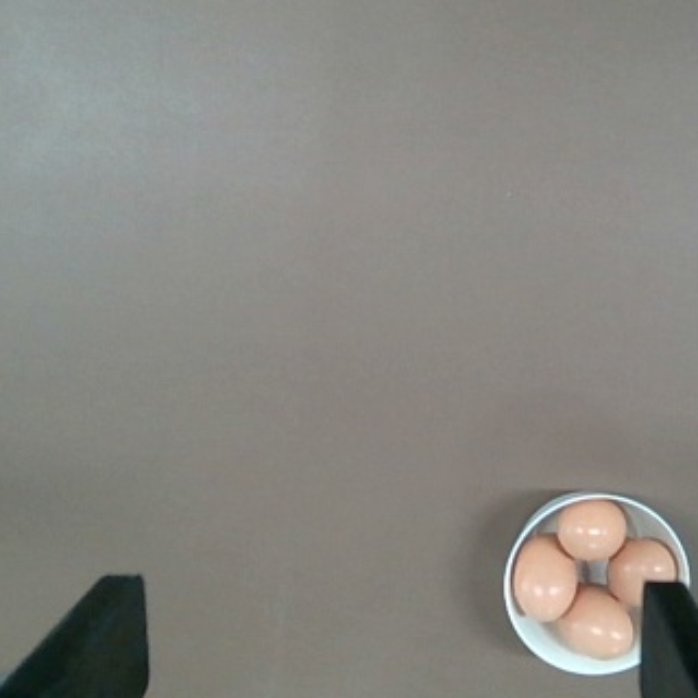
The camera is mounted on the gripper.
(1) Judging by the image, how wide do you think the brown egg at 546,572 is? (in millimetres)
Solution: Approximately 40 millimetres.
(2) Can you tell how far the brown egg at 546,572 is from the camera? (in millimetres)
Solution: Approximately 532 millimetres.
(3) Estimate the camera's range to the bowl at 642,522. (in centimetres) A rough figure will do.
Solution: Approximately 56 centimetres.
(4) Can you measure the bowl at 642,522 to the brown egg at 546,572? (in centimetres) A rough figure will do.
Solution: Approximately 7 centimetres.
